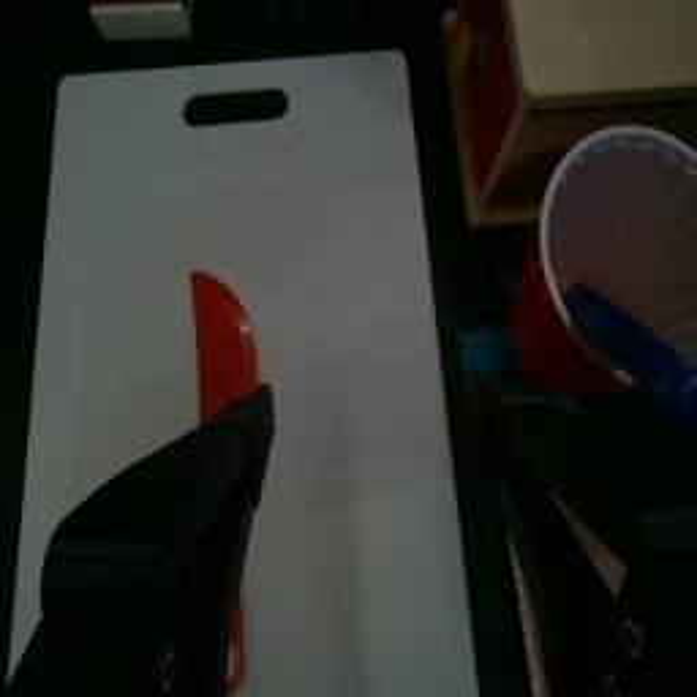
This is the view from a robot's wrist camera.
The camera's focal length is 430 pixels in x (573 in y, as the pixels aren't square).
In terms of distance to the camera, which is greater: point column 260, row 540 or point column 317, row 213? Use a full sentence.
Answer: Of point column 260, row 540 and point column 317, row 213, the more distant from the viewpoint is point column 317, row 213.
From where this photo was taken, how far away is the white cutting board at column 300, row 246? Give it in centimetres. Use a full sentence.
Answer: The picture puts the white cutting board at column 300, row 246 at a depth of 30.3 cm.
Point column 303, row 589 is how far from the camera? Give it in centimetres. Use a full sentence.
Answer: The depth of point column 303, row 589 is 25.1 cm.
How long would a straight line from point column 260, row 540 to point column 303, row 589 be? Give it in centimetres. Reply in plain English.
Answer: Straight-line distance, point column 260, row 540 to point column 303, row 589: 3.4 cm.
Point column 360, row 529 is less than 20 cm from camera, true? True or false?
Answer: false
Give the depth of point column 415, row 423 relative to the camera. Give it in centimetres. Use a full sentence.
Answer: The scene depth at point column 415, row 423 is 27.6 cm.
